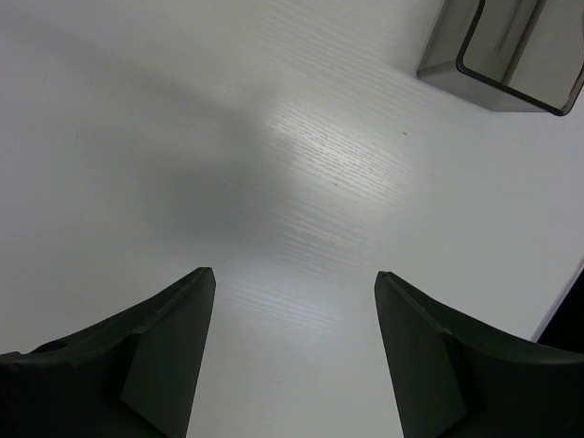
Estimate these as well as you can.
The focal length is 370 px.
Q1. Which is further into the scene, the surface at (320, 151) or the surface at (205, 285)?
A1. The surface at (320, 151)

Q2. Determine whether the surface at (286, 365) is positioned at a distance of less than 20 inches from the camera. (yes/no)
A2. Yes

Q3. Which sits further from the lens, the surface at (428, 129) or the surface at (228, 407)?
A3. The surface at (228, 407)

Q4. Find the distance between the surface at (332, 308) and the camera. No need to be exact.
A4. 12 inches

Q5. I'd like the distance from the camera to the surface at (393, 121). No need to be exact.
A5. 11 inches

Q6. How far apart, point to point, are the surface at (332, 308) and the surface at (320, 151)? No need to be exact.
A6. 5 inches

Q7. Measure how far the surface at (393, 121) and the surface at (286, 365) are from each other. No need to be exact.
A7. 9 inches

